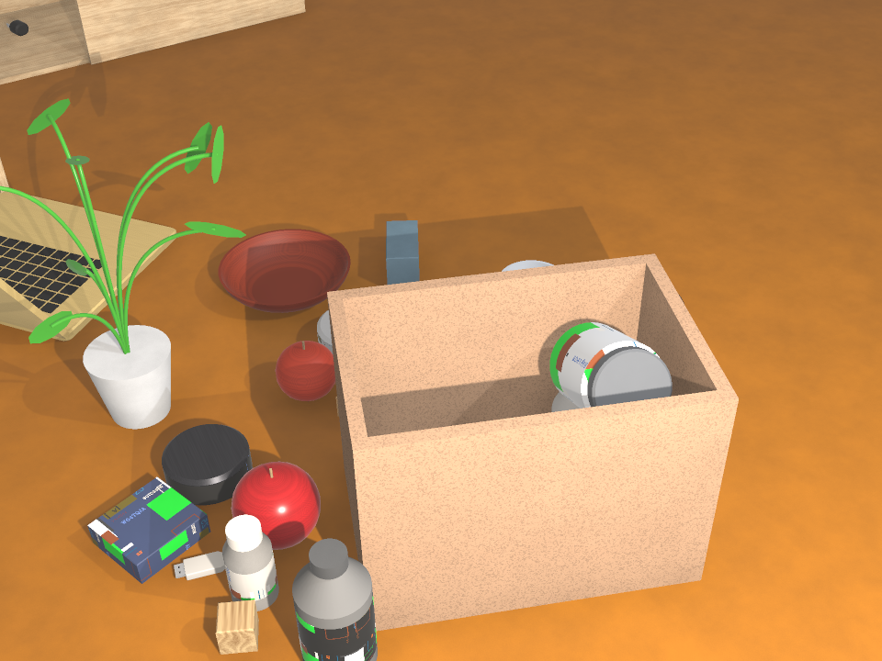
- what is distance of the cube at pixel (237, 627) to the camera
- about 92.1 centimetres
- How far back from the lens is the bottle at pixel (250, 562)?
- about 93.3 centimetres
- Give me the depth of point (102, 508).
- about 106.9 centimetres
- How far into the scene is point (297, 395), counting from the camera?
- about 115.6 centimetres
